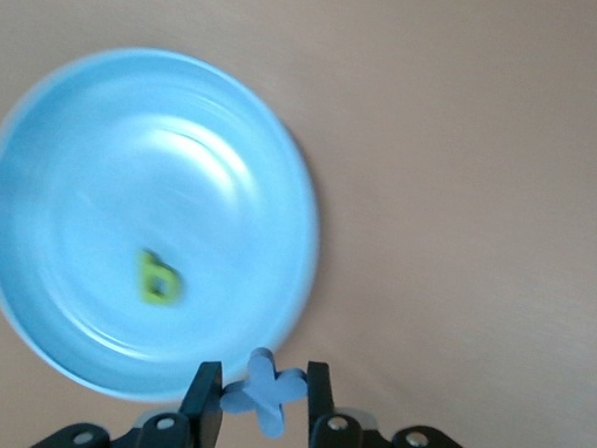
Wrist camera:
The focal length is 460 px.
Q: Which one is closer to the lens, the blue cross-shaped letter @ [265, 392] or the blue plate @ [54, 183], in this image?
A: That would be the blue cross-shaped letter.
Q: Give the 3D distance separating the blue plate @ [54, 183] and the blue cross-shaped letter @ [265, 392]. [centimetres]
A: My estimate is 21.0 cm.
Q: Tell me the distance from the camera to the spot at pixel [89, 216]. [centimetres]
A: 27.9 cm from the camera.
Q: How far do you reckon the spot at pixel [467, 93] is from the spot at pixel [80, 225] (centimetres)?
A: ~24.3 cm
